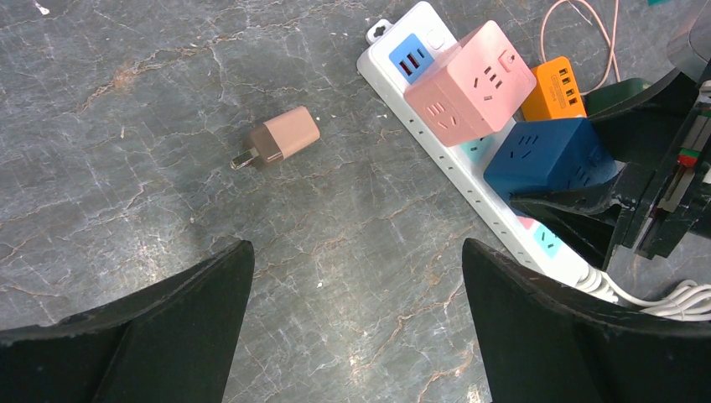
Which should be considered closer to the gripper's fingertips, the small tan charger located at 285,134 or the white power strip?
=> The small tan charger.
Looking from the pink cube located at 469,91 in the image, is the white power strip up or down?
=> Down.
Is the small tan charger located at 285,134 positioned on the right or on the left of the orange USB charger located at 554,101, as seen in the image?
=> Left.
